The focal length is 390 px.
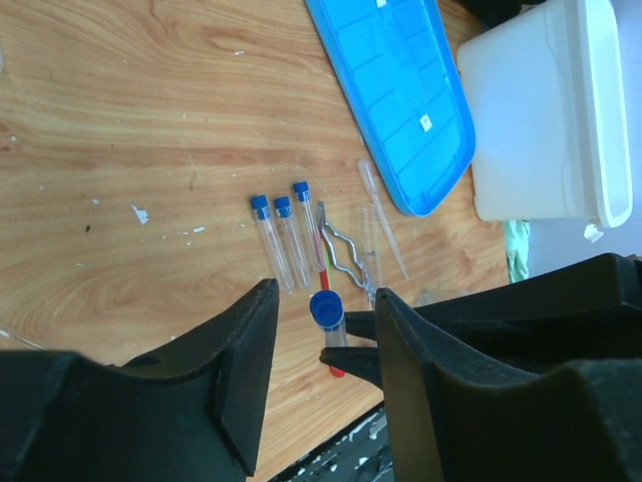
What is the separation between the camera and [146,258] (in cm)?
26.1

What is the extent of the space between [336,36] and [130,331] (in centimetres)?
32.7

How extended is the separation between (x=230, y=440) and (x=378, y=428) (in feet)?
1.268

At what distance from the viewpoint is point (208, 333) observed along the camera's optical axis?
9.4cm

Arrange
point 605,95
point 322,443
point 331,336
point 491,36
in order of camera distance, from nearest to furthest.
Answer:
point 331,336, point 322,443, point 491,36, point 605,95

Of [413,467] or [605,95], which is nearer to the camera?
[413,467]

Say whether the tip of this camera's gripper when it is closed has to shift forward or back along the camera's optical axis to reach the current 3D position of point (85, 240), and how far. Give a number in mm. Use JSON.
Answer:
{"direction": "forward", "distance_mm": 86}

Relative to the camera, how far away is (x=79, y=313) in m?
0.232

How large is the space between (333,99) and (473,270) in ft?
1.181

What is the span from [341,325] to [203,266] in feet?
0.516

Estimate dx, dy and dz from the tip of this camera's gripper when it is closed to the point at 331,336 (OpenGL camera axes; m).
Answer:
(0.003, -0.022, -0.022)

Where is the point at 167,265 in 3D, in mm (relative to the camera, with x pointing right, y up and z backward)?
(-111, -14, -270)

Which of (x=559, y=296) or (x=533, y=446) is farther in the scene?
(x=559, y=296)

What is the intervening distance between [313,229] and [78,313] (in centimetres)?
19.9

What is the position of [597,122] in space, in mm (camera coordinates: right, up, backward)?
(331, 150, -474)

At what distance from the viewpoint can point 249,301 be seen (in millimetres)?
121

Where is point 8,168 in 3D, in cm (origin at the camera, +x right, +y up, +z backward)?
(-17.4, 4.2, -21.1)

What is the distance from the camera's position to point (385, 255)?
0.450m

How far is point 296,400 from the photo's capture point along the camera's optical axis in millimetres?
346

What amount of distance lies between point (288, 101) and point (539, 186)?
380 millimetres

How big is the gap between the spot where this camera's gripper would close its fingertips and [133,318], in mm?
166

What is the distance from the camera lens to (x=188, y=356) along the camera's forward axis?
7.8 cm

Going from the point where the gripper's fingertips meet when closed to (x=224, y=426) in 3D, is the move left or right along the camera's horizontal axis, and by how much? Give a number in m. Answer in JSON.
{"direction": "left", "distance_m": 0.020}

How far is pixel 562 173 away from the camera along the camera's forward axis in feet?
1.687

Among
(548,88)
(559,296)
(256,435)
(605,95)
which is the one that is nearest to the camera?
(256,435)

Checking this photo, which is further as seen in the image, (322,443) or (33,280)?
(322,443)

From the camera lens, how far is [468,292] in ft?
1.937
